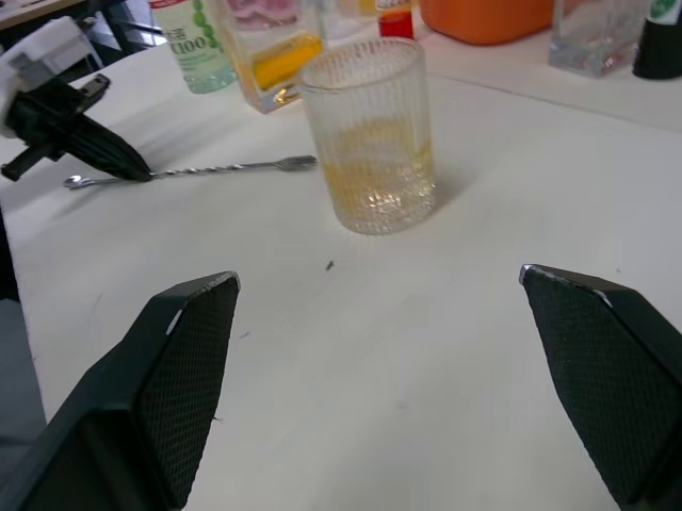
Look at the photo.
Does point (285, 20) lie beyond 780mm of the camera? No.
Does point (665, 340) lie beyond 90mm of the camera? No.
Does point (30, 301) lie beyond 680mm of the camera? No.
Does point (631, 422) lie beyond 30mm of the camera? Yes.
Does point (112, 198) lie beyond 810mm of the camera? No.
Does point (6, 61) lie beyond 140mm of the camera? Yes.
